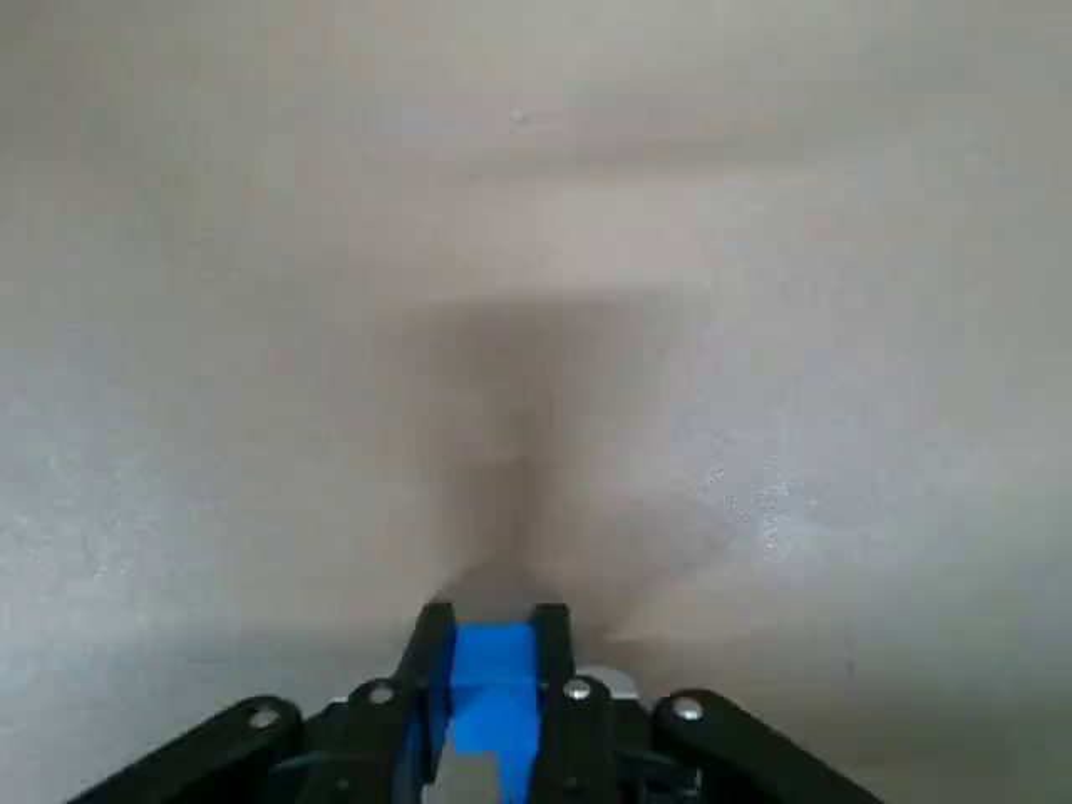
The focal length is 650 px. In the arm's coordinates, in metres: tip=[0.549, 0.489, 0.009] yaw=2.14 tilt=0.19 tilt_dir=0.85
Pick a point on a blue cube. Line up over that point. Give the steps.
Blue cube: pixel (491, 699)
Going straight down, the gripper lands at: (502, 631)
Offset right in the picture ≈ -0.002 m
Offset up in the picture ≈ 0.002 m
Picture right, in the arm's axes = (cos(yaw), sin(yaw)) = (cos(2.14), sin(2.14)) = (-0.539, 0.842)
Picture up, in the arm's axes = (-sin(yaw), cos(yaw)) = (-0.842, -0.539)
Move = offset right × picture right + offset up × picture up = -0.002 × (-0.539, 0.842) + 0.002 × (-0.842, -0.539) = (-0.001, -0.003) m
Target = tip + move = (0.549, 0.489) + (-0.001, -0.003) = (0.548, 0.486) m
Length of the move = √((-0.001)² + (-0.003)²) = 0.003 m
Lined up already (within 0.02 m)? 0.003 < 0.02, so yes
